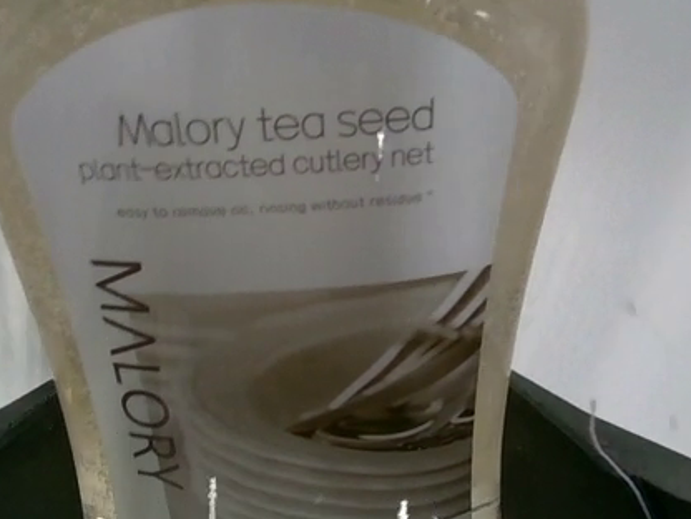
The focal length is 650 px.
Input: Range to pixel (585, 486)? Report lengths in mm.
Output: 93 millimetres
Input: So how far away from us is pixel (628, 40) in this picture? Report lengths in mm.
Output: 138 millimetres
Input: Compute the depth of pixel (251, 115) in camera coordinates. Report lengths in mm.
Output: 94 millimetres
